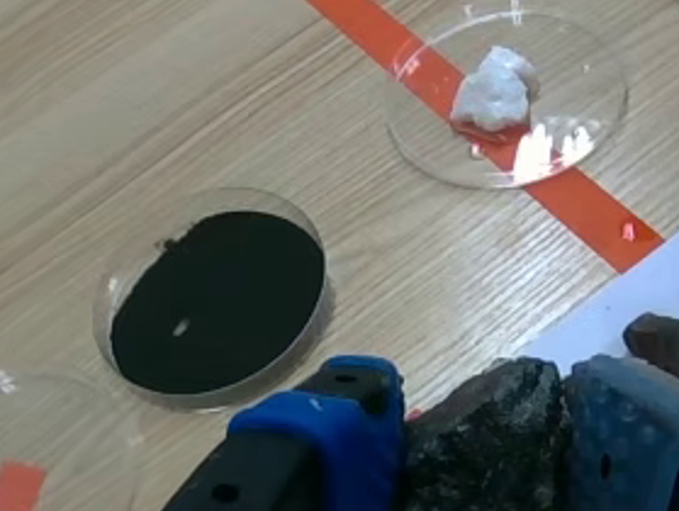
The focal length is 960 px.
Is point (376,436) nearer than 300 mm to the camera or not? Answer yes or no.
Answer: yes
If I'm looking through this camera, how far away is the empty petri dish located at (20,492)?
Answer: The empty petri dish located at (20,492) sits about 324 mm away.
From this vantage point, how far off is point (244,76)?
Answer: Somewhere near 417 mm.
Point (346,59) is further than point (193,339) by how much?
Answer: By about 68 mm.
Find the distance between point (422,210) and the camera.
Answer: The depth is 355 mm.
